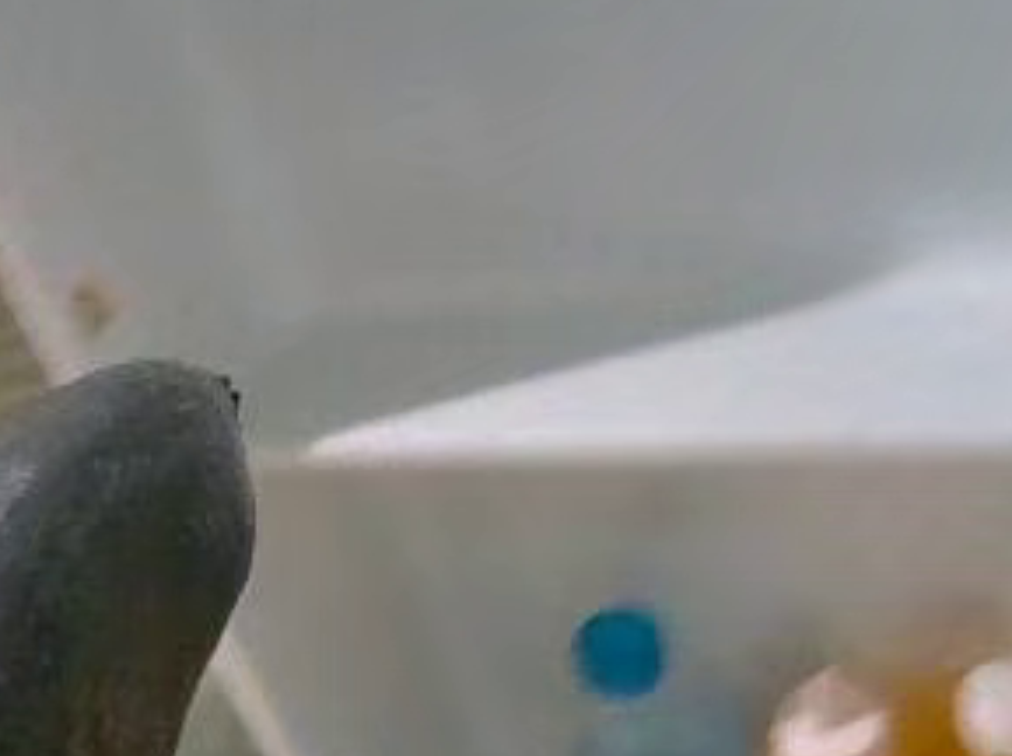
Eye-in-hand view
Q: Would the bottle seen at (663, 750) fit inside a box that only just holds the blue cap seen at (618, 645)?
A: no
Q: Would panning the wrist camera slightly right bring the bottle seen at (663, 750) nearer the image centre?
A: yes
Q: If the bottle seen at (663, 750) were set centered on the blue cap seen at (618, 645), would some of the blue cap seen at (618, 645) still show around it when seen from above?
A: no
